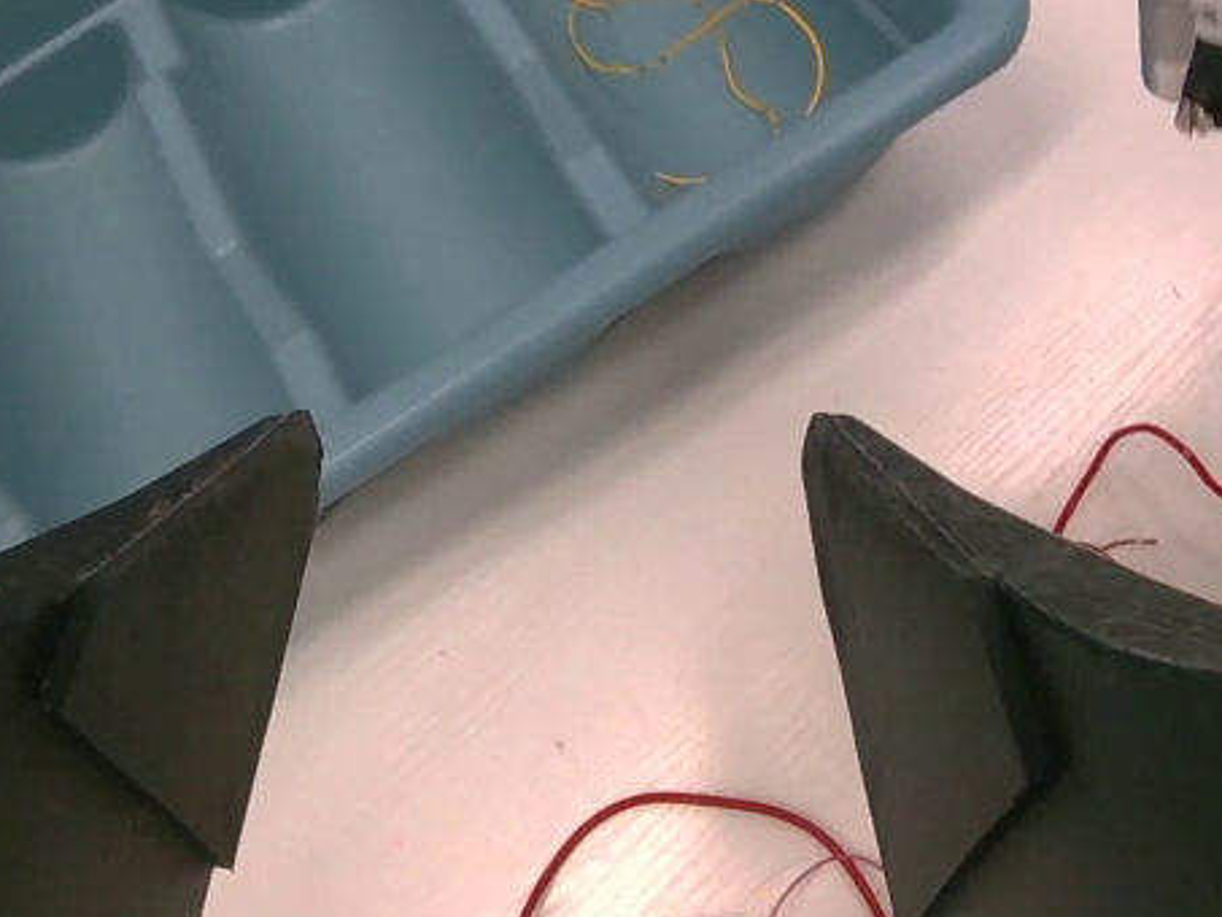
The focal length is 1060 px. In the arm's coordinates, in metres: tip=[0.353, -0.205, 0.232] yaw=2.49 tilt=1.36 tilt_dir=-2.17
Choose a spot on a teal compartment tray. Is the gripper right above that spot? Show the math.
Teal compartment tray: pixel (249, 141)
Going straight down, the gripper lands at: (755, 661)
Offset right in the image ~ -0.189 m
Offset up in the image ~ 0.209 m
Image right, in the arm's axes = (cos(yaw), sin(yaw)) = (cos(2.49), sin(2.49)) = (-0.795, 0.606)
Image up, in the arm's axes = (-sin(yaw), cos(yaw)) = (-0.606, -0.795)
Move = offset right * image right + offset up * image up = -0.189 * (-0.795, 0.606) + 0.209 * (-0.606, -0.795) = (0.024, -0.281) m
Goal = tip + move = (0.353, -0.205) + (0.024, -0.281) = (0.377, -0.486) m
Length of the move = sqrt(0.024**2 + (-0.281)**2) = 0.282 m
Lined up (within 0.02 m)? 0.282 >= 0.02, so no
